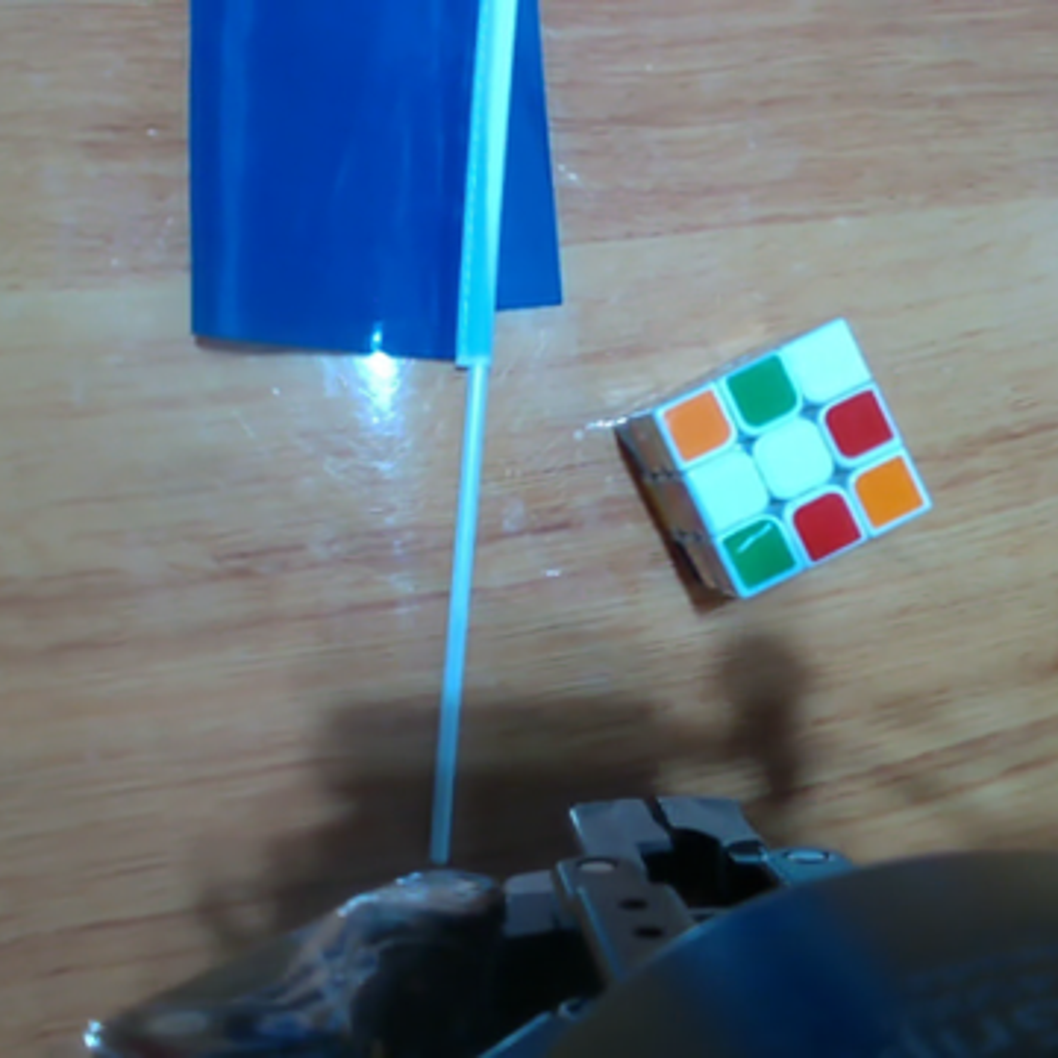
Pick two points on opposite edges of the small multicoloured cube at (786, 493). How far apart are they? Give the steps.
Real span ≈ 5.5 cm
Opposite edges: (728, 371), (819, 562)
Apparent span = √((819 - 728)² + (562 - 371)²) = 212 px
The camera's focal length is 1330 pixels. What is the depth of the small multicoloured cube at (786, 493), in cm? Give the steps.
Distance from the camera = focal length · real span / apparent span = 1330 · 5.5 / 212 = 34.5 cm
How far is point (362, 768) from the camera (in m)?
0.40
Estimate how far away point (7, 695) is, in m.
0.39
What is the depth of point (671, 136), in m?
0.39
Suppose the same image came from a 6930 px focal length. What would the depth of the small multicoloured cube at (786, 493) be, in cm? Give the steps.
Distance from the camera = focal length · real span / apparent span = 6930 · 5.5 / 212 = 179.8 cm
